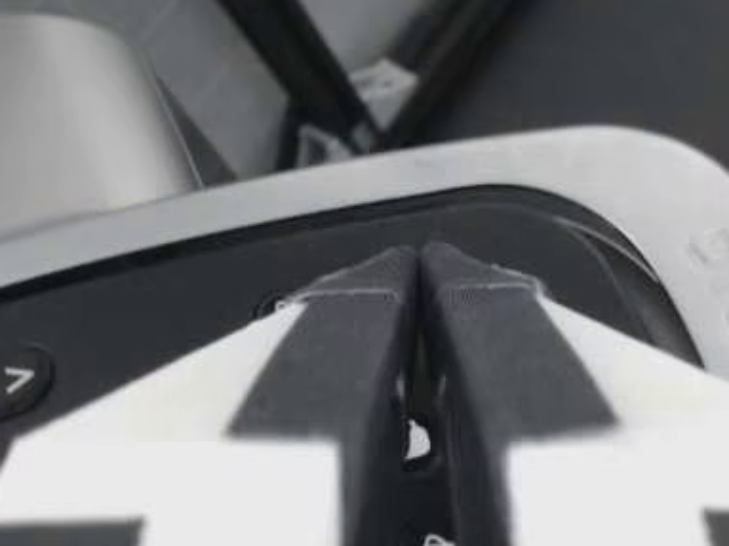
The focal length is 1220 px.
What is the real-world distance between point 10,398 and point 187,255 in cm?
3.3

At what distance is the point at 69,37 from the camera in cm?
24.2

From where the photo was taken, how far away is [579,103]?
1.599 ft

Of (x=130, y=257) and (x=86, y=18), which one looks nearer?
(x=130, y=257)

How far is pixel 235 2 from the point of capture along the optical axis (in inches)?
15.75

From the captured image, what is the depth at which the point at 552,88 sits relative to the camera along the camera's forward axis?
493 millimetres

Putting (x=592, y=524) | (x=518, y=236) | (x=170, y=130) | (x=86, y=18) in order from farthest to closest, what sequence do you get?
(x=86, y=18), (x=170, y=130), (x=518, y=236), (x=592, y=524)

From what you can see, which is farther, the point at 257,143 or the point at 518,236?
the point at 257,143

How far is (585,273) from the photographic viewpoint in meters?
0.178

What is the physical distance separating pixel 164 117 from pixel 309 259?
7.6 cm

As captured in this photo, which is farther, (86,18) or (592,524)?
(86,18)

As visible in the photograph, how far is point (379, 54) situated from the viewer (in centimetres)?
49.6

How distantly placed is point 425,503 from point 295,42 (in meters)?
0.289

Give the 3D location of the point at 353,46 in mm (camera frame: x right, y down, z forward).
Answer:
(-5, -90, 478)

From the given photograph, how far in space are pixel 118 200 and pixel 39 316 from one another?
3.7 centimetres

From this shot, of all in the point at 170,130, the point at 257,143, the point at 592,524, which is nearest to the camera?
the point at 592,524

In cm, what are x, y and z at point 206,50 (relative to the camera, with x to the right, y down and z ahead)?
(-5.4, -7.6, 41.5)

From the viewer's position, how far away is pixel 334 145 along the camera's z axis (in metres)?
0.472

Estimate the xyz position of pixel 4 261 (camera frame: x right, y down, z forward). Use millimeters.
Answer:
(-57, -2, 196)

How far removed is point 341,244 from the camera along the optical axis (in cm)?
18.4

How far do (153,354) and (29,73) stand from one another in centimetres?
8.0

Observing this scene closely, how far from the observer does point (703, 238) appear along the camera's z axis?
182 mm
